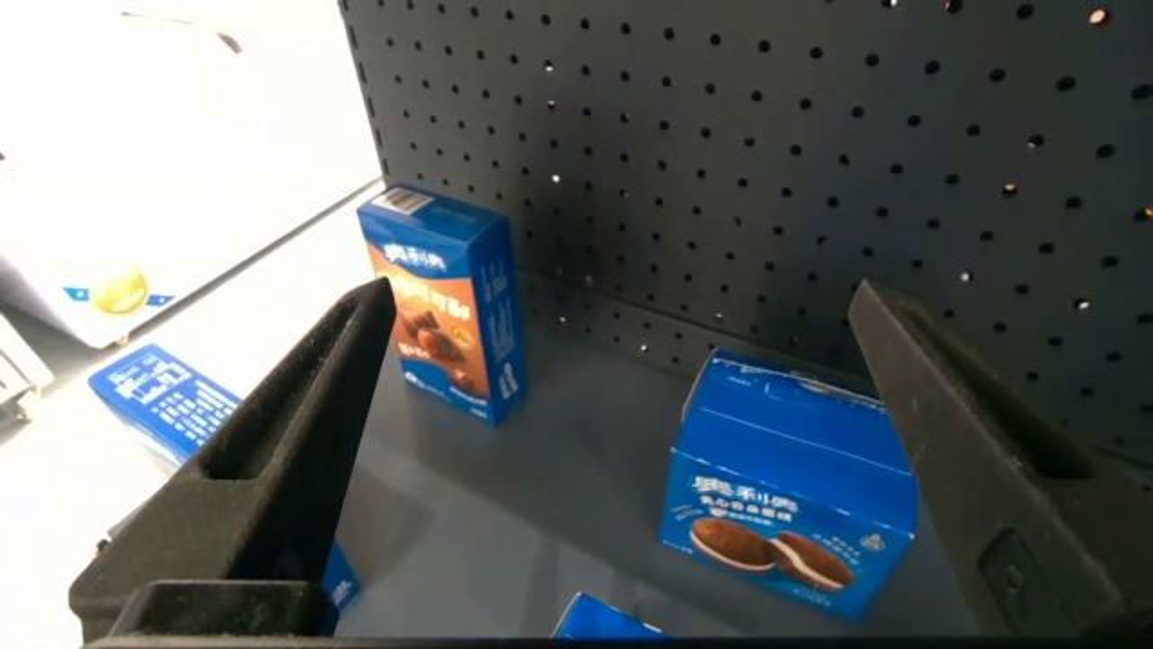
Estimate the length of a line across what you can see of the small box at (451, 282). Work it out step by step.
Actual size ≈ 16.1 cm
Opposite edges: (426, 192), (492, 425)
Apparent size = sqrt((492 - 426)^2 + (425 - 192)^2) = 242 px
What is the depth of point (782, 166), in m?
0.322
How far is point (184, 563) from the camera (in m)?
0.068
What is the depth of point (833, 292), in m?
0.354
